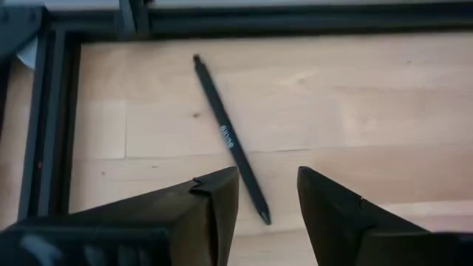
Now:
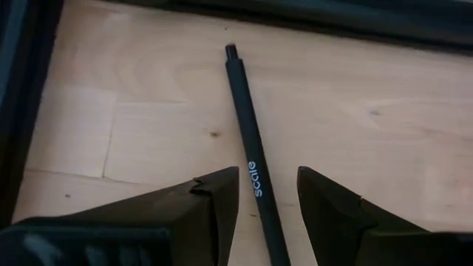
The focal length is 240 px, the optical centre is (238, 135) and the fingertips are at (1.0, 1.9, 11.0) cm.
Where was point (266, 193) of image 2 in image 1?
[236, 145]
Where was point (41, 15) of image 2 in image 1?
[70, 61]
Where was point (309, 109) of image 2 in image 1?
[256, 87]
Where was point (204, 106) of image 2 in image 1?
[185, 98]
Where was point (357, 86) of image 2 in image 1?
[286, 67]
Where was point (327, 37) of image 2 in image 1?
[259, 39]
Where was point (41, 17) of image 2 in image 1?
[70, 62]
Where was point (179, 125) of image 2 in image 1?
[171, 114]
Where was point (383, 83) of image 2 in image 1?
[303, 62]
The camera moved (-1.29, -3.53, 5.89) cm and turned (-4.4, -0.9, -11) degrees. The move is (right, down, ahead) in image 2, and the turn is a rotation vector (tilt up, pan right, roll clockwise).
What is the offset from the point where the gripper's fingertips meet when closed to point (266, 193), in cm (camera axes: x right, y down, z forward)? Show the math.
Match in image 1: (236, 145)
Lens distortion: small
Corrected for the turn = (236, 145) rotated by (4.4, 0.9, 11) degrees = (240, 126)
Shift in y = 126 − 193 = -67 px
Pixels from centre = 126 − 135 = -9 px
Depth = (focal length × move down − pixels from centre × move ahead) / shift = (240 × (-3.53) − (-9) × 5.89) / (-67) = (-847.2 − (-53.01)) / (-67) = -794.19 / (-67) = 11.9 cm
Right of the camera = (x − centre x) × depth / focal length = (266 − 238) × 11.9 / 240 = 1.4 cm
Down from the camera = (y − centre y) × depth / focal length = (193 − 135) × 11.9 / 240 = 2.9 cm
From the fingertips = (right, down, depth) − fingertips = (1.4, 2.9, 11.9) − (1.0, 1.9, 11.0) = (0.4, 1.0, 0.9) cm
Would closing now pinch that exact spot? maybe
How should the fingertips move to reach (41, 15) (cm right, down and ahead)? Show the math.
Match in image 1: (70, 61)
Lens distortion: small
Corrected for the turn = (70, 61) rotated by (4.4, 0.9, 11) degrees = (90, 10)
Shift in x = 90 − 41 = 49 px
Pixels from centre = 90 − 238 = -148 px
Depth = (focal length × move right − pixels from centre × move ahead) / shift = (240 × (-1.29) − (-148) × 5.89) / 49 = (-309.6 − (-871.72)) / 49 = 562.12 / 49 = 11.5 cm
Right of the camera ≈ -9.6 cm
Down from the camera ≈ -5.8 cm
From the fingertips = (right, down, depth) − fingertips = (-9.6, -5.8, 11.5) − (1.0, 1.9, 11.0) = (-10.6, -7.7, 0.5) cm
Would closing now pinch that exact spot? no
